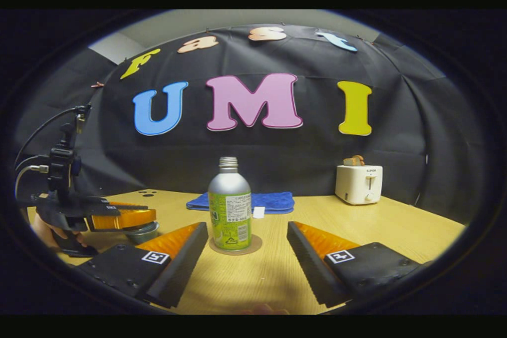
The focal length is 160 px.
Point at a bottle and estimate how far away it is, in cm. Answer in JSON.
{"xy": [229, 188], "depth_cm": 23.1}
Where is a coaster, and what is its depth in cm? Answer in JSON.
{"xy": [256, 241], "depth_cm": 28.3}
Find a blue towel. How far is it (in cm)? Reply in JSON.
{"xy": [278, 202], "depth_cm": 48.6}
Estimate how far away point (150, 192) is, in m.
0.660
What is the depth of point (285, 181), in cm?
61.4
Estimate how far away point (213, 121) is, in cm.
59.2
